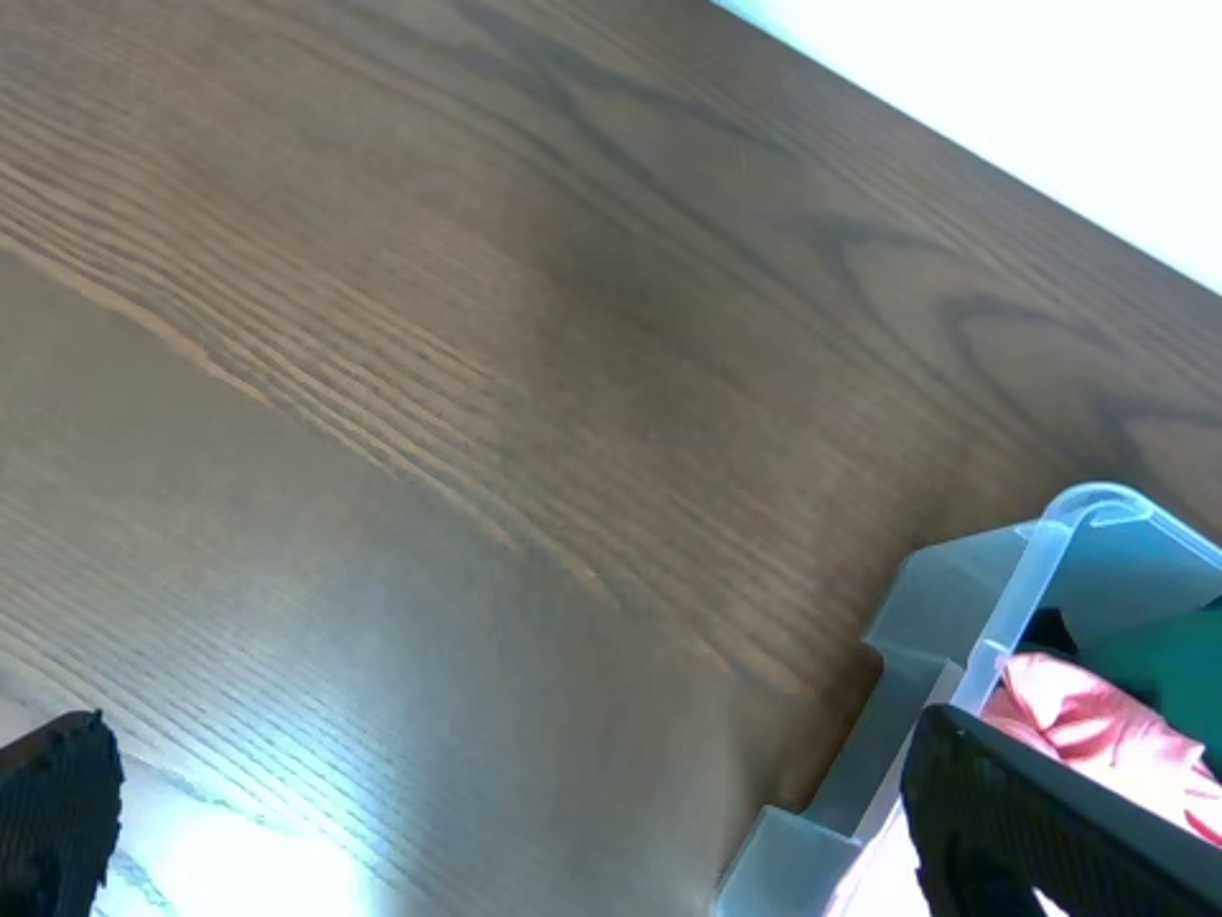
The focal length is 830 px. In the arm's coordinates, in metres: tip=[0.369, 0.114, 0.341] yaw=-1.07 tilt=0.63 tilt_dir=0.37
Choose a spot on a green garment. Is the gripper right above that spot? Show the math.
Green garment: at (1210, 663)
Spot straight below the gripper: (425, 634)
Gap right in the picture ≈ 0.309 m
Gap up in the picture ≈ -0.006 m
Picture right, in the arm's axes = (cos(yaw), sin(yaw)) = (cos(-1.07), sin(-1.07)) = (0.480, -0.877)
Picture up, in the arm's axes = (-sin(yaw), cos(yaw)) = (0.877, 0.480)
Move = gap right × picture right + gap up × picture up = 0.309 × (0.480, -0.877) + (-0.006) × (0.877, 0.480) = (0.143, -0.274) m
New position = tip + move = (0.369, 0.114) + (0.143, -0.274) = (0.512, -0.160) m
Length of the move = √(0.143² + (-0.274)²) = 0.309 m
Lined up (within 0.02 m)? 0.309 ≥ 0.02, so no
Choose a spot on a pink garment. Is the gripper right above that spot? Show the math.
Pink garment: at (1057, 704)
Spot straight below the gripper: (425, 634)
Gap right in the picture ≈ 0.258 m
Gap up in the picture ≈ -0.024 m
Picture right, in the arm's axes = (cos(yaw), sin(yaw)) = (cos(-1.07), sin(-1.07)) = (0.480, -0.877)
Picture up, in the arm's axes = (-sin(yaw), cos(yaw)) = (0.877, 0.480)
Move = gap right × picture right + gap up × picture up = 0.258 × (0.480, -0.877) + (-0.024) × (0.877, 0.480) = (0.103, -0.238) m
New position = tip + move = (0.369, 0.114) + (0.103, -0.238) = (0.472, -0.124) m
Length of the move = √(0.103² + (-0.238)²) = 0.259 m
Lined up (within 0.02 m)? 0.259 ≥ 0.02, so no
